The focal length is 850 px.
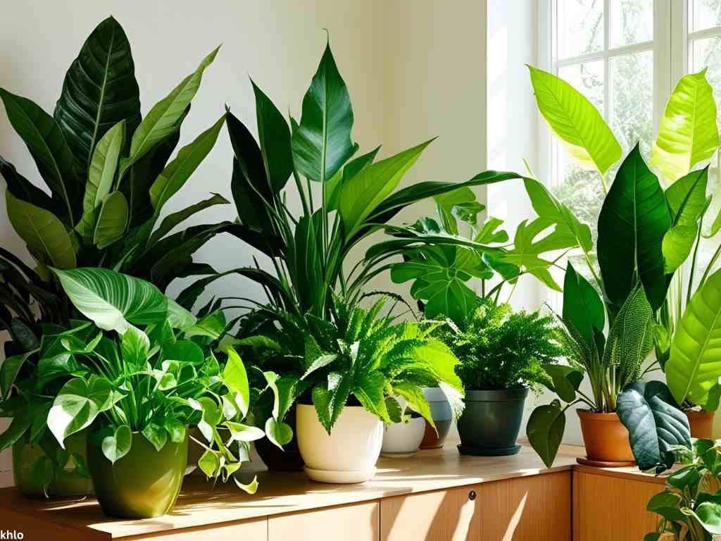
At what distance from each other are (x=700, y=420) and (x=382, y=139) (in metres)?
1.37

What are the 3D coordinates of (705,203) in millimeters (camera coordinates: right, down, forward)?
(784, -151, 1928)

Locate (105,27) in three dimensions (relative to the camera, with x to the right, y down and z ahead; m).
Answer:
(-0.55, -0.52, 1.82)

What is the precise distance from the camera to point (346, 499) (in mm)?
1598

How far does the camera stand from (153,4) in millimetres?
2236

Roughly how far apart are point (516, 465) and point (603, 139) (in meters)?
0.81

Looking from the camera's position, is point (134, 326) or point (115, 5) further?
point (115, 5)

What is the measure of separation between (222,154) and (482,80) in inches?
32.2

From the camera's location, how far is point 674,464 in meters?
1.84

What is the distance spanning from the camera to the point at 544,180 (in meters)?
2.67

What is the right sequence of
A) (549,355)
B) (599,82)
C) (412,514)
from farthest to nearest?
(599,82) > (549,355) > (412,514)

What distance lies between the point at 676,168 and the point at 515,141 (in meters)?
0.65

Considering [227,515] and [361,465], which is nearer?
[227,515]

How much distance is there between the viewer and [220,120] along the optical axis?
1773 mm

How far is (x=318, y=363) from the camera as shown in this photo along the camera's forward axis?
1638 millimetres

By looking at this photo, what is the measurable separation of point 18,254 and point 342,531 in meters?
1.01

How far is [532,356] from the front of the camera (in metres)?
2.08

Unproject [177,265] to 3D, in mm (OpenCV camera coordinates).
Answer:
(-410, -12, 1903)

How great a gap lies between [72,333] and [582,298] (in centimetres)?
114

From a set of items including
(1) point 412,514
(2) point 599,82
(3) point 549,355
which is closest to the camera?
(1) point 412,514

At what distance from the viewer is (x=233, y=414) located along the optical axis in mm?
1470

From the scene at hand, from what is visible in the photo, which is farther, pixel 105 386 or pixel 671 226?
pixel 671 226

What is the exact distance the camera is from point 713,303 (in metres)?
1.75
